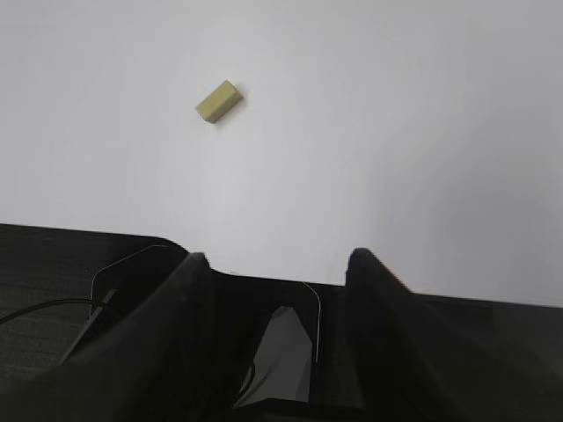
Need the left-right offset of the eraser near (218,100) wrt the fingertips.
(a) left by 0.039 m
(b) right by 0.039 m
(a)

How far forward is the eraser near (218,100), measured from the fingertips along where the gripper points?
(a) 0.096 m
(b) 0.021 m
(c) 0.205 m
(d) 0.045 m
(c)

